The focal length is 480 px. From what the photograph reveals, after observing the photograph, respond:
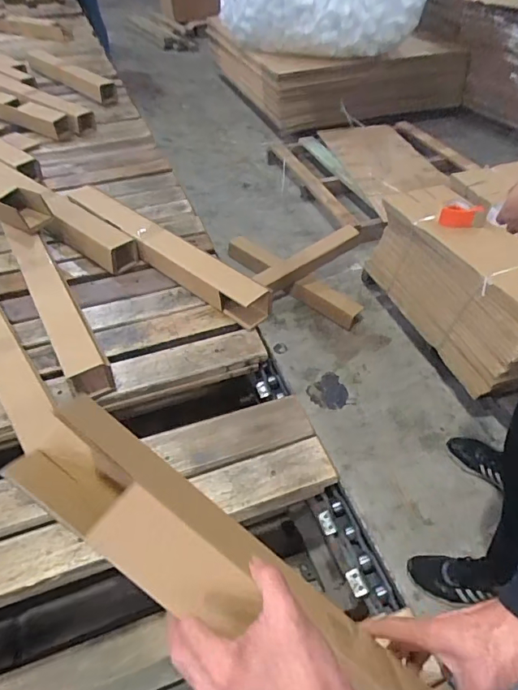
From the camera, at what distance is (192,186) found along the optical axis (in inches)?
102.42

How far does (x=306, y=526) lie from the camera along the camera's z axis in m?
1.049

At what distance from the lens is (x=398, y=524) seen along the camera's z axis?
4.320 ft

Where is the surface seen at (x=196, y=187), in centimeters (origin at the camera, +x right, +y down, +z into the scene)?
(-33.5, -84.7, 257.5)

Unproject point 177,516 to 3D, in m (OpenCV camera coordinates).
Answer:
(-0.065, 0.136, 0.379)

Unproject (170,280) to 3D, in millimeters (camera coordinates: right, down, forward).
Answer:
(-213, -156, 1154)

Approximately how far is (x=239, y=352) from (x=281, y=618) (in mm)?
683

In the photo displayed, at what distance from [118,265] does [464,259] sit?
1.032 m

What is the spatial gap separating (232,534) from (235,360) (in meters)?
0.596

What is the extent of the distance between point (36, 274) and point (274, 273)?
3.251 feet

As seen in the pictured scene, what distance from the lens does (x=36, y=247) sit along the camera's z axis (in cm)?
115.0

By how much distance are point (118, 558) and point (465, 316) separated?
1329 millimetres

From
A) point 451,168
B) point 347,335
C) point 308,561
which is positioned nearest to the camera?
point 308,561

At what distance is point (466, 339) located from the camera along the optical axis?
4.765ft

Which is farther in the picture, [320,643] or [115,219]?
[115,219]

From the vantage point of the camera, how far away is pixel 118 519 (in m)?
0.377

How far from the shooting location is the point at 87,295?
3.706 ft

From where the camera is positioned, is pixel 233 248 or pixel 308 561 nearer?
pixel 308 561

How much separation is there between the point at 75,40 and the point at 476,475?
2.651 m

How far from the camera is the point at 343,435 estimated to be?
1509 millimetres

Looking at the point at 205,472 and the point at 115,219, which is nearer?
the point at 205,472

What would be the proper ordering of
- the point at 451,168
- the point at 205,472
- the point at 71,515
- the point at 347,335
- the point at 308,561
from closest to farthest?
the point at 71,515
the point at 205,472
the point at 308,561
the point at 347,335
the point at 451,168

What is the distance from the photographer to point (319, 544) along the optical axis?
40.45 inches
